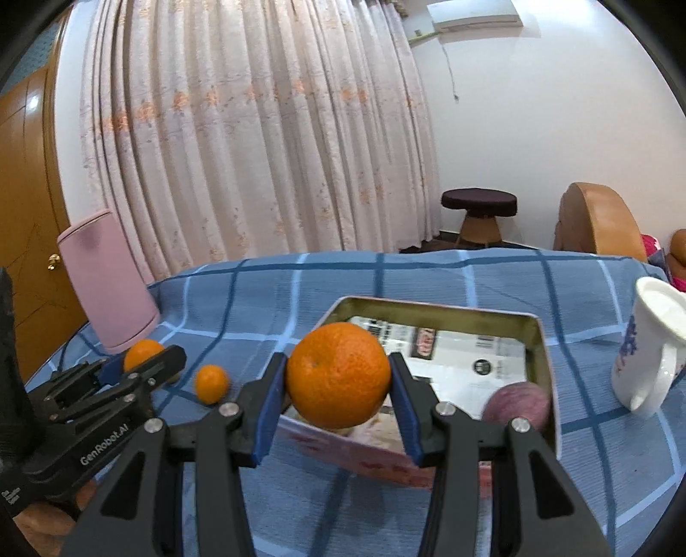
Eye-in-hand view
closer to viewer the mandarin near 338,375 vs the tin near 433,309: mandarin
the surface at 197,404 distance from viewpoint (cm): 22.6
viewer distance to the surface at 410,240 (cm): 214.0
the surface at 194,240 range from camera (cm): 98.6
the tin near 433,309–the mandarin near 338,375 distance (cm): 16.6
